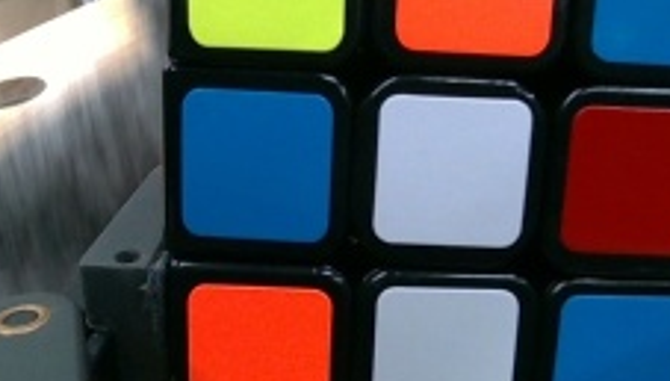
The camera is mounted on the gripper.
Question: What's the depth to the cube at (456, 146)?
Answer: 7.3 centimetres

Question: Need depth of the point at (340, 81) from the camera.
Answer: 7.3 centimetres

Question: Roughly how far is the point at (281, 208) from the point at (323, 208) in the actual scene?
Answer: 0.5 centimetres

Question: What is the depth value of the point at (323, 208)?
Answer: 7.6 centimetres

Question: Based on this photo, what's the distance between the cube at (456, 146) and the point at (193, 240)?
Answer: 3.3 centimetres

